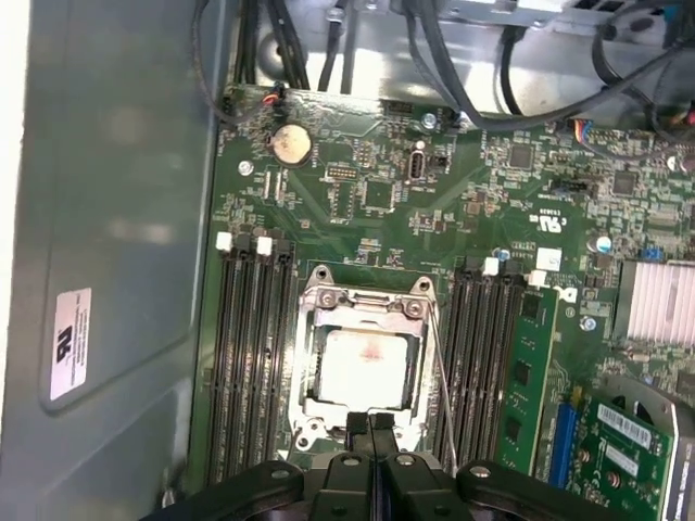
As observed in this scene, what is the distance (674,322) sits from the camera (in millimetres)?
226

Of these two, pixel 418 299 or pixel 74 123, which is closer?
pixel 74 123

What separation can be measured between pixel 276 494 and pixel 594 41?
0.823 ft

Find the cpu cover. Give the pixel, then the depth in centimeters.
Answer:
[367, 295], 22.8 centimeters

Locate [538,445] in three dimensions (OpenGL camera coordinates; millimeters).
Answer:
(108, -100, -238)

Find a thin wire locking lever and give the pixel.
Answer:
(441, 369)

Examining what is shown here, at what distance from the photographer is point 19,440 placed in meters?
0.107

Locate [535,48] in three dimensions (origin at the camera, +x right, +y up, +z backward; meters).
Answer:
(0.107, 0.122, -0.240)

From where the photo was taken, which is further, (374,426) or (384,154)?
(384,154)

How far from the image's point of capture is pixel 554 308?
7.89 inches

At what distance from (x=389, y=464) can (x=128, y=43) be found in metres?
0.149

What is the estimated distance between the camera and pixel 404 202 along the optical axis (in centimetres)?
23.1

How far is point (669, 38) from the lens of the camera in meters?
0.237

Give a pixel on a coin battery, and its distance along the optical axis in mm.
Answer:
[290,142], 223 mm

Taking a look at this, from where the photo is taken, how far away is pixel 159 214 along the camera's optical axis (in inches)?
6.89

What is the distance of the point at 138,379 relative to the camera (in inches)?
6.79

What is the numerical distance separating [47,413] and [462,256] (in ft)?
0.627

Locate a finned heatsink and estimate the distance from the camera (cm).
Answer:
[657,299], 22.4 cm

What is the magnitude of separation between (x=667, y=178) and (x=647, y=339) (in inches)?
3.47

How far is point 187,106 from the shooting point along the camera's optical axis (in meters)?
0.191

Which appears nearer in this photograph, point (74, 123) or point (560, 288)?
point (74, 123)
